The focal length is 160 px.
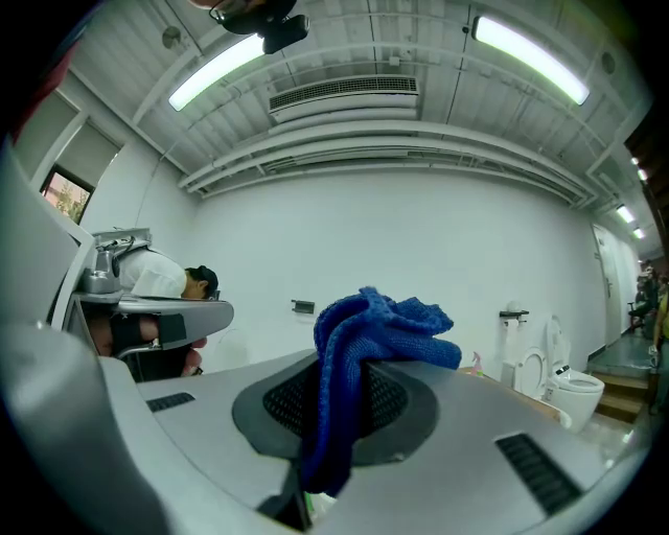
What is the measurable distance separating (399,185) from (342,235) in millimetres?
887

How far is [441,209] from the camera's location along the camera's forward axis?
140.5 centimetres

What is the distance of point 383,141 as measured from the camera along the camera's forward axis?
1.31m

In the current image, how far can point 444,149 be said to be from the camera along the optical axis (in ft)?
4.48

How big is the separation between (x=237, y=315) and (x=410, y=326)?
1.84 meters

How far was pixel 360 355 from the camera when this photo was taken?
0.276 ft

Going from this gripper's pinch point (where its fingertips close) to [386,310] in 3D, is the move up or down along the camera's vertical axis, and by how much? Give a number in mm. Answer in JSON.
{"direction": "up", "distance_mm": 28}

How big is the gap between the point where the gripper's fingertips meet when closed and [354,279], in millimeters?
1254

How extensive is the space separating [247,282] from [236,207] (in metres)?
1.22

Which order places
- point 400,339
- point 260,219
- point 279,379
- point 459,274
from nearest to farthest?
point 279,379 → point 400,339 → point 459,274 → point 260,219

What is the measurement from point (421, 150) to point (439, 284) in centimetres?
151.2

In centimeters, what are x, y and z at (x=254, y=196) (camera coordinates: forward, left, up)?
(192.9, 120.1, 99.1)

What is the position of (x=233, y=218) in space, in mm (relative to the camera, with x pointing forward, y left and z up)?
(1886, 1484, 678)

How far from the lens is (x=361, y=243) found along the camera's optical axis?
1441mm

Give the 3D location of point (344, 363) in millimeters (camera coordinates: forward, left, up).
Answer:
(84, -2, -56)

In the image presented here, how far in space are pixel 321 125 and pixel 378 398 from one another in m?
1.89

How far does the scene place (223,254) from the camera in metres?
1.74

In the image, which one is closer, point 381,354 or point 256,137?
point 381,354

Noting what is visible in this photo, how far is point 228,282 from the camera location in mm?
1598

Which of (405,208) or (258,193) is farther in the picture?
(258,193)

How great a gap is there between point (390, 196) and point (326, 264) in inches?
38.86

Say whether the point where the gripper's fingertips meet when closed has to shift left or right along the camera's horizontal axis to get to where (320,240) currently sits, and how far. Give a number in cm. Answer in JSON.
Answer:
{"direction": "left", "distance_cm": 18.9}

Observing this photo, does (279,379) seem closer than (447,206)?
Yes

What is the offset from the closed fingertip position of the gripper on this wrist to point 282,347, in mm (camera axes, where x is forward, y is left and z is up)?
(1182, 516, -675)

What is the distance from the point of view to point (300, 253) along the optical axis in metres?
1.52

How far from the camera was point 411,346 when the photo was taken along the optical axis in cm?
8.1

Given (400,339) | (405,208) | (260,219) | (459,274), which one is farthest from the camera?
(260,219)
